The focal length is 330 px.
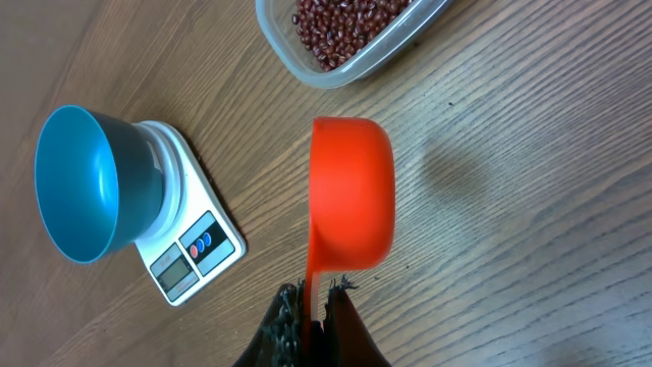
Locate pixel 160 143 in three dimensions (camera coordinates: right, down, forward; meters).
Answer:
(-0.184, -0.044, 0.373)

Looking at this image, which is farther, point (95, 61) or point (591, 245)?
point (95, 61)

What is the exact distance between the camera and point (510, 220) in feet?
0.810

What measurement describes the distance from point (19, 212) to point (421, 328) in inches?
30.47

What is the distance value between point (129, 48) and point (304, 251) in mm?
369

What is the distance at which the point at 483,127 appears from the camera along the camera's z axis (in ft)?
0.827

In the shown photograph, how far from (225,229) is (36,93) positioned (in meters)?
0.471

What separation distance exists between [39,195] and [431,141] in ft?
1.439

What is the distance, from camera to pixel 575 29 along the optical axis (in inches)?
8.74

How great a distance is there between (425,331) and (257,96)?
279 millimetres

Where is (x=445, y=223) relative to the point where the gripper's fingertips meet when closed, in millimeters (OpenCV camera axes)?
(100, -1, 175)

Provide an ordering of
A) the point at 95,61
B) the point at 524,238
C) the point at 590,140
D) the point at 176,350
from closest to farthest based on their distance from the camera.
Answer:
the point at 590,140, the point at 524,238, the point at 176,350, the point at 95,61

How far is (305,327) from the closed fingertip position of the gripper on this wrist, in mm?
27

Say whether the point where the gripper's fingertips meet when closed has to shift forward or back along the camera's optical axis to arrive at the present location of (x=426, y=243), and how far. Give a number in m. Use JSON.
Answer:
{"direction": "forward", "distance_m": 0.183}

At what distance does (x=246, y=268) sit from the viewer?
0.375 meters

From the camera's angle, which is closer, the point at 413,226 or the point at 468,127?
the point at 468,127

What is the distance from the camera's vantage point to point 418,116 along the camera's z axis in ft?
0.900

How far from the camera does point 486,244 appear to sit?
0.839ft

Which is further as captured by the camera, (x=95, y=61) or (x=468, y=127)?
(x=95, y=61)

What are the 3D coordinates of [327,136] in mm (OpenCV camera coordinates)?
(1, -14, 99)

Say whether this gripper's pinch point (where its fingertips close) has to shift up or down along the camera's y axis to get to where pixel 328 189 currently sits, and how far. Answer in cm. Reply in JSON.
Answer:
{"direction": "up", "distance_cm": 3.3}

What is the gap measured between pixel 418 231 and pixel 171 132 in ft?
0.981

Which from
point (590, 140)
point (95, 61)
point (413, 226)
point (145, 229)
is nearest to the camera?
point (590, 140)

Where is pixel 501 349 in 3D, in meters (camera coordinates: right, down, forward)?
(0.139, 0.130, 0.255)

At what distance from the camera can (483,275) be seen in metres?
0.258

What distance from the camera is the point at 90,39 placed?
1.618 feet

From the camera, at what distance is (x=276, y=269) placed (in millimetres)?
354
